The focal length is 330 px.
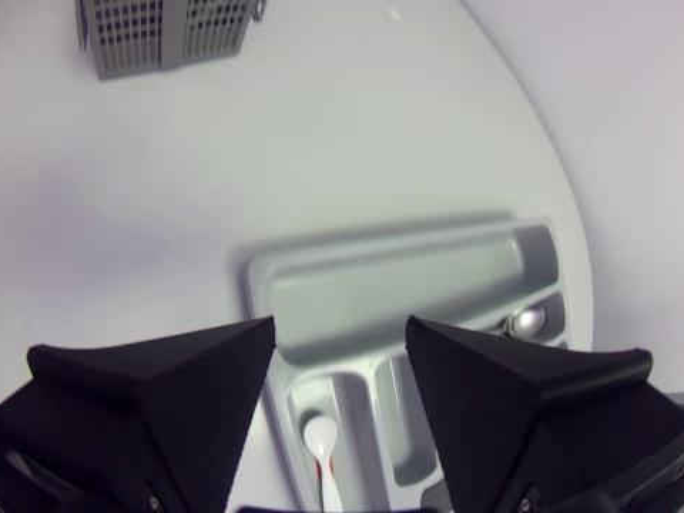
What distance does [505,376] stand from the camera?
0.186ft

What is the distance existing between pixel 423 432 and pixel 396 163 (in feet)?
0.858

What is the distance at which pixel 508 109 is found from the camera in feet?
1.509

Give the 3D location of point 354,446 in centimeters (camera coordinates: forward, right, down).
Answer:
(24.4, 1.0, 16.4)

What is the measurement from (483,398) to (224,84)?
30.7 centimetres

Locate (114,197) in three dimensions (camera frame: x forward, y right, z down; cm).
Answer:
(20.3, -17.6, -4.3)

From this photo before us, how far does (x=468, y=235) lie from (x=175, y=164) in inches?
10.16

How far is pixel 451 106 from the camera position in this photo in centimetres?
38.7

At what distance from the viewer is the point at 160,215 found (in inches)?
8.59

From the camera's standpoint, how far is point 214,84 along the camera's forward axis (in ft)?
0.828

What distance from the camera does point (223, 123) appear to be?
0.824ft

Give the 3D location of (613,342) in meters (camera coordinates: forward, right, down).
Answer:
(0.565, 0.661, 0.223)

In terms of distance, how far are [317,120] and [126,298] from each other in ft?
0.758

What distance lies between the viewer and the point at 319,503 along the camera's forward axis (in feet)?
0.718

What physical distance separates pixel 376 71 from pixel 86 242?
0.351 meters

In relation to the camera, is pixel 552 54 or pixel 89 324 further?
pixel 552 54

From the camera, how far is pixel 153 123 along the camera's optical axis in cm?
22.4

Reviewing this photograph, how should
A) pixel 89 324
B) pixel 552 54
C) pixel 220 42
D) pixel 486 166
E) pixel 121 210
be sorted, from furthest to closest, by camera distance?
pixel 552 54 > pixel 486 166 > pixel 220 42 > pixel 121 210 > pixel 89 324

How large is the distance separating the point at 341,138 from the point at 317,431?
0.264 m

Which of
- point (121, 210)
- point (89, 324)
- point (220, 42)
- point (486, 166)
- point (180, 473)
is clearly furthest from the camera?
point (486, 166)

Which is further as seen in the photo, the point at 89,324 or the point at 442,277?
the point at 442,277

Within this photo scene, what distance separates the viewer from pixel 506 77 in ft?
1.606

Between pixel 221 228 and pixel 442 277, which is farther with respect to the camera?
pixel 442 277
